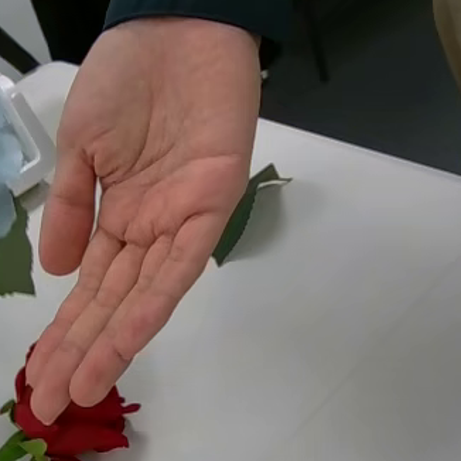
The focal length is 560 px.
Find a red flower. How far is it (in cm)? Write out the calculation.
Pixel: (103, 426)
Endpoints: (14, 419), (128, 443)
Span in pixels = √((128 - 14)² + (443 - 419)²) = 116 px
True span ≈ 6.9 cm
Depth = focal length × true span / span in pixels = 560 × 6.9 / 116 = 33.3 cm
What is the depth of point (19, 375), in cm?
36.8
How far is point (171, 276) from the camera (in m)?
0.212
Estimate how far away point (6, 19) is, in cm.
207.5
